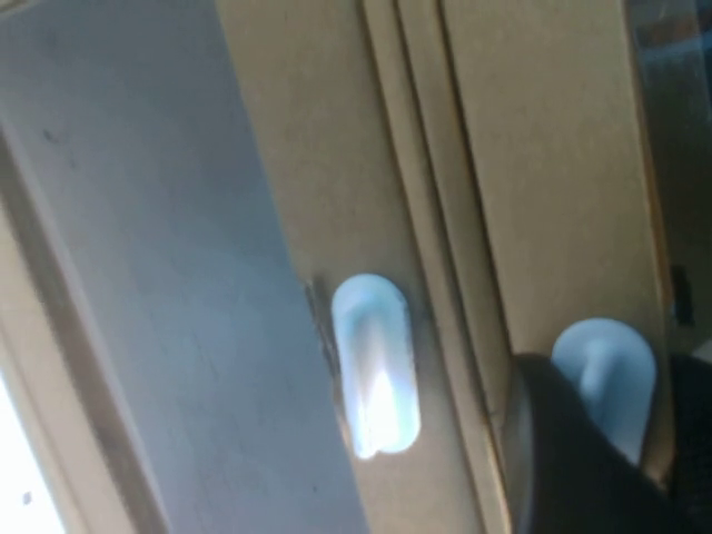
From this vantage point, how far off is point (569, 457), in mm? 80 millimetres
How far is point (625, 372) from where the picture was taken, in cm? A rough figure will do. 11 centimetres
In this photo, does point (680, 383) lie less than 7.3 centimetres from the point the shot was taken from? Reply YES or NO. NO
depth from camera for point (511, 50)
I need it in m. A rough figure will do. 0.11 metres
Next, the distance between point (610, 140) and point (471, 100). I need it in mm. 23 millimetres
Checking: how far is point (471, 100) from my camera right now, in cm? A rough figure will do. 11 centimetres
